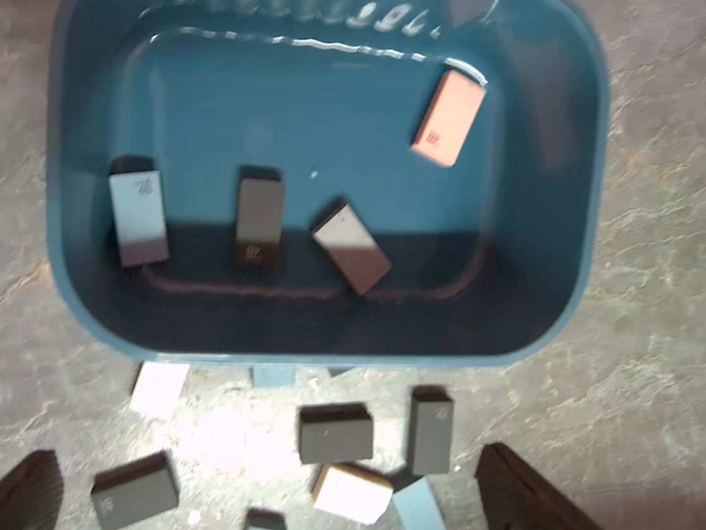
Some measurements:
The z-distance from the camera to the pink eraser @ [447, 118] is 25.1 cm.
Looking through the camera, the storage box @ [59, 125] is about 14.3 cm away.
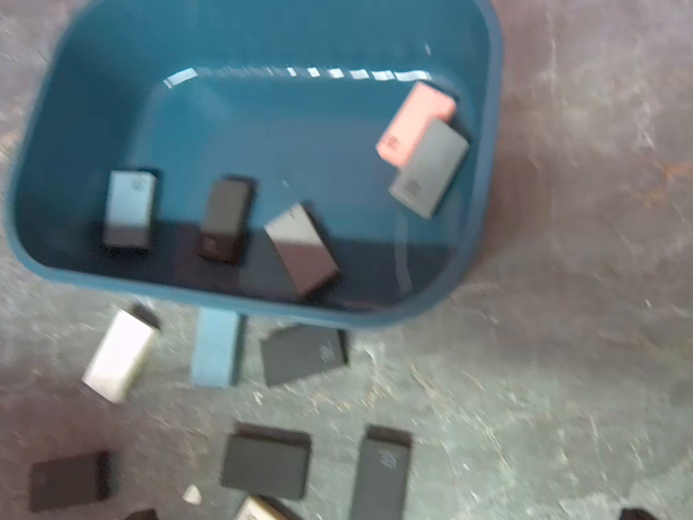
The z-distance from the camera to the storage box @ [234, 17] is 27.7 cm.
Looking through the camera, the point at [89, 132] is about 29.4 cm away.
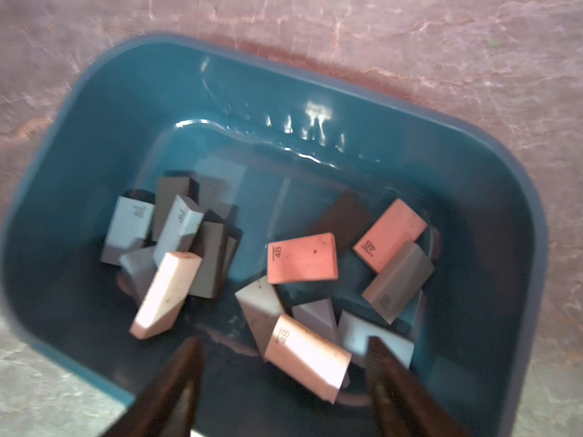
The z-distance from the camera to the pale pink eraser @ [307, 358] is 13.9 cm.
Looking through the camera, the point at [334, 194] is about 17.7 cm away.
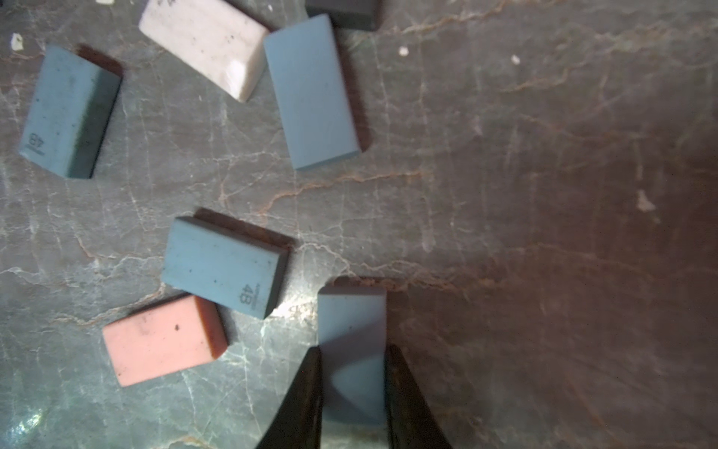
The z-distance from the camera to the point at [462, 126] is 9.0 cm.
Looking through the camera, the point at [522, 284] is about 9.1 cm away.
